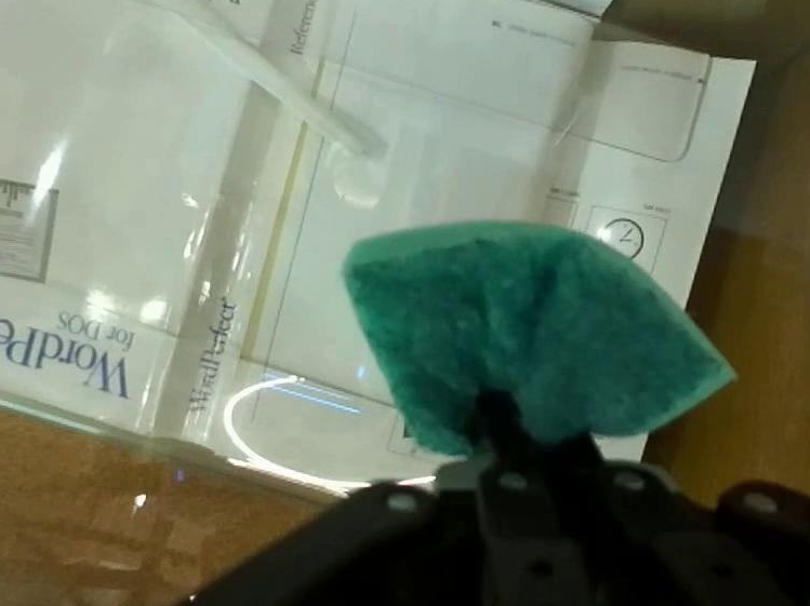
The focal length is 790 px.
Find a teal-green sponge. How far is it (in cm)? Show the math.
Pixel: (545, 313)
Endpoints: (526, 223), (551, 442)
Size in pixels = sqrt((551 - 526)^2 + (442 - 223)^2) = 220 px
True size: about 4.3 cm
Depth = focal length * true size / size in pixels = 790 * 4.3 / 220 = 15.4 cm
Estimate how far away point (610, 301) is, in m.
0.151
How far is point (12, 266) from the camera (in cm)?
35.0
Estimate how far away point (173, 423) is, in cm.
35.4
